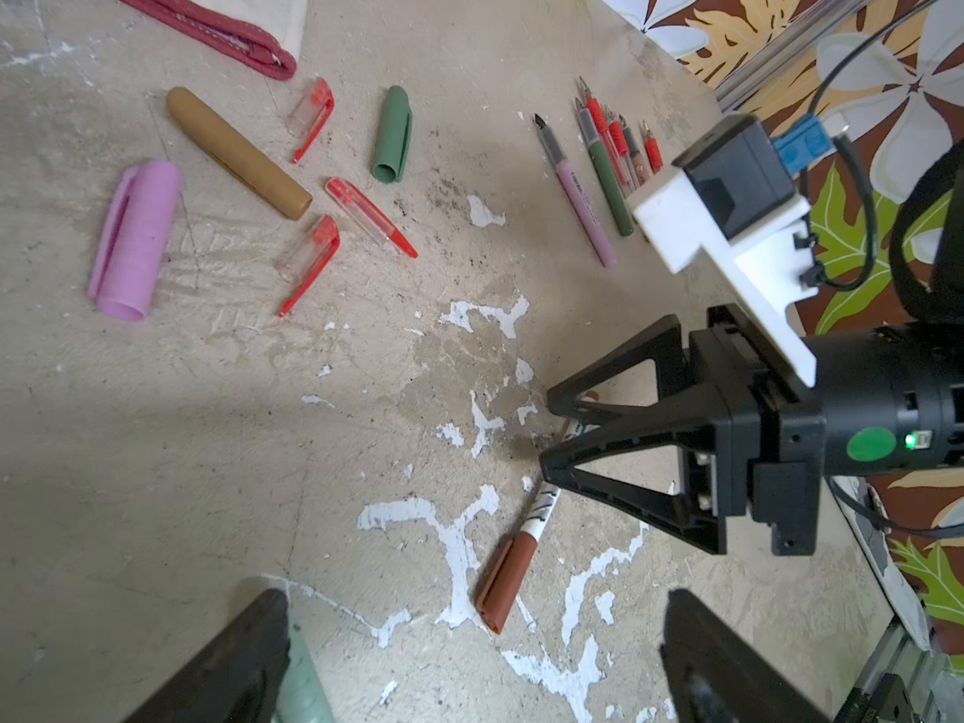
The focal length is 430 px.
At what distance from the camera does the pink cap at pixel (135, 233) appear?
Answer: 5.7in.
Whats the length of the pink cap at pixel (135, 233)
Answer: 2.2in.
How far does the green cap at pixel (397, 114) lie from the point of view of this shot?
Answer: 9.1in.
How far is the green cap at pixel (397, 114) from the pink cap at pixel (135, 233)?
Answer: 5.7in.
